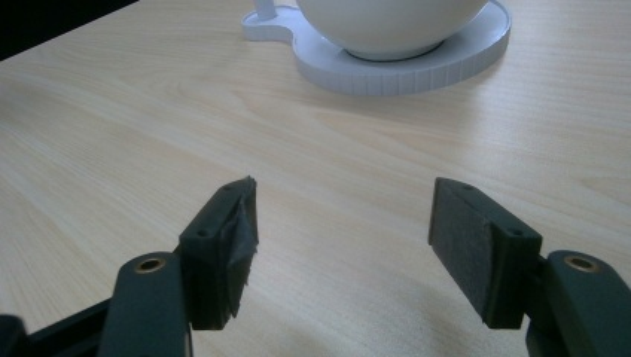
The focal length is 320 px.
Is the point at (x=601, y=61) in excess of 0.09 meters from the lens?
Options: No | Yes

Yes

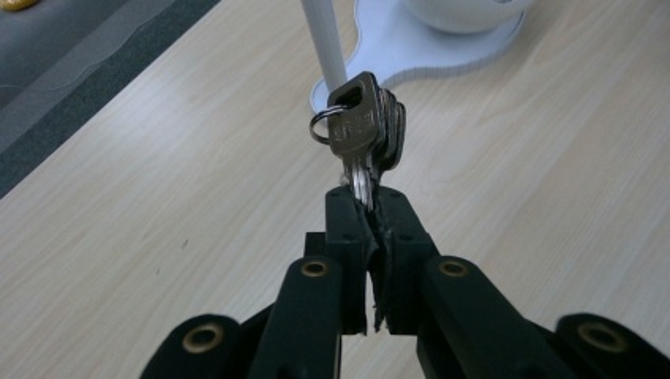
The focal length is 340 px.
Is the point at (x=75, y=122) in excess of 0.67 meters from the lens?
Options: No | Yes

Yes

